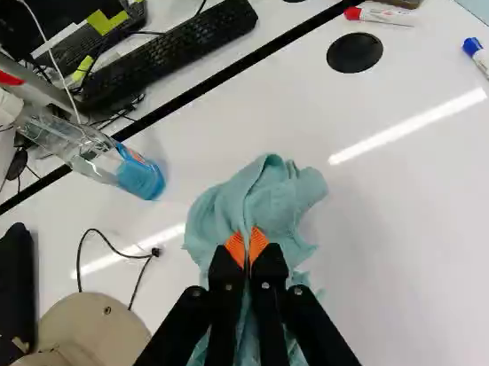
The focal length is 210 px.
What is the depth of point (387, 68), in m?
0.341
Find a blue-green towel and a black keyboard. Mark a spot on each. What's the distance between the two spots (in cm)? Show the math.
Blue-green towel: at (243, 206), depth ≈ 15.2 cm
Black keyboard: at (230, 19), depth ≈ 43.3 cm
Difference across the image ≈ 37.9 cm
Depth difference = 43.3 - 15.2 = 28.1 cm
Straight-line distance = sqrt(difference across the image^2 + depth difference^2) = sqrt(37.9^2 + 28.1^2) = 47.2 cm
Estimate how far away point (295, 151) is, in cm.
34.8
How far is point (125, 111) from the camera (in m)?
0.478
